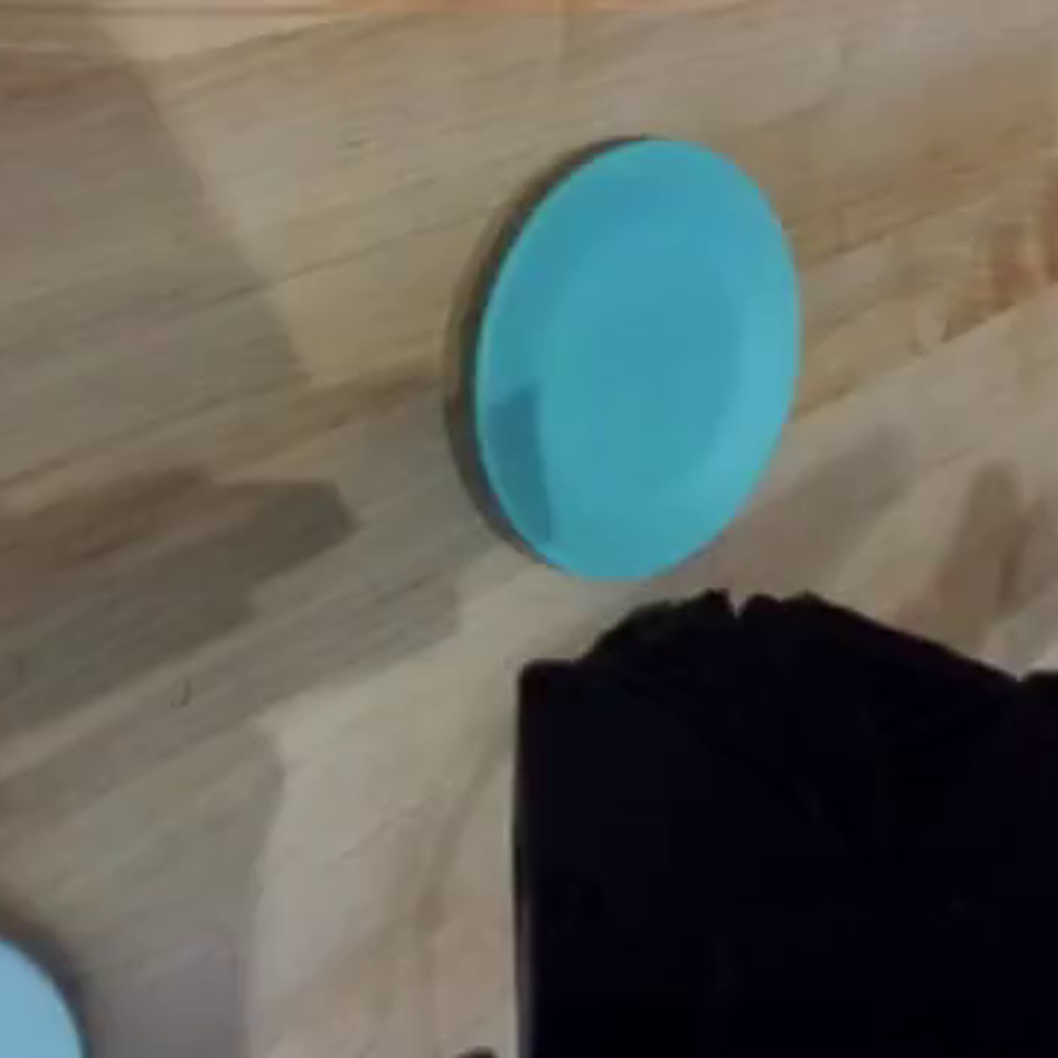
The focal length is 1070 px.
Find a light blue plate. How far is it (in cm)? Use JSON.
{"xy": [639, 321], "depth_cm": 28.1}
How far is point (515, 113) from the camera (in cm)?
24.7
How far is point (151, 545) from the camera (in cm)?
22.2
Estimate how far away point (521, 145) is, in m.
0.251
